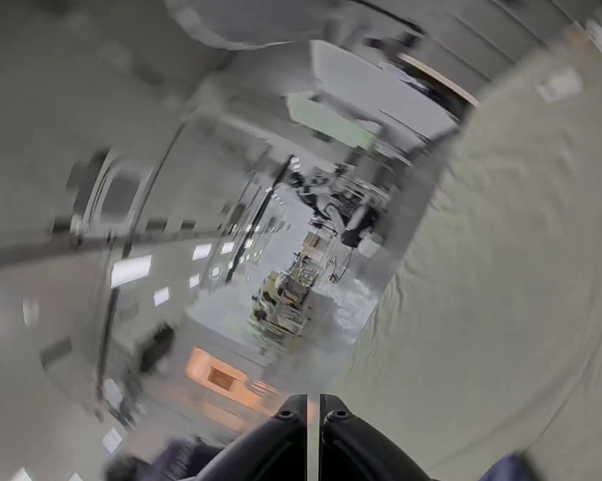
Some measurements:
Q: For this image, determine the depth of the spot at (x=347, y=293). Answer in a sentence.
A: The z-distance from the camera to the spot at (x=347, y=293) is 3.509 m.
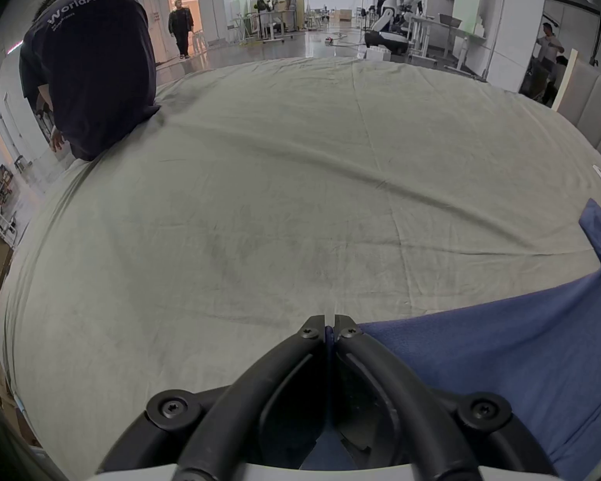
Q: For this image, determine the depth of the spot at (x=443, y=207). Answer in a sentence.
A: The z-distance from the camera to the spot at (x=443, y=207) is 0.204 m.
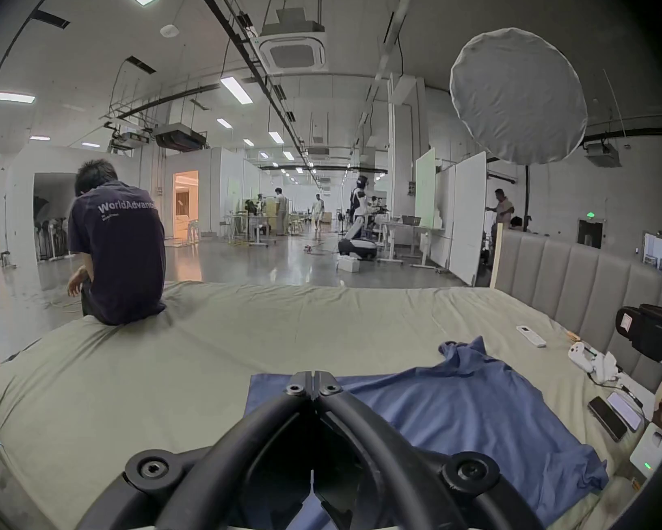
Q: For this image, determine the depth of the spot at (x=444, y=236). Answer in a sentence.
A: The z-distance from the camera to the spot at (x=444, y=236) is 3.792 m.
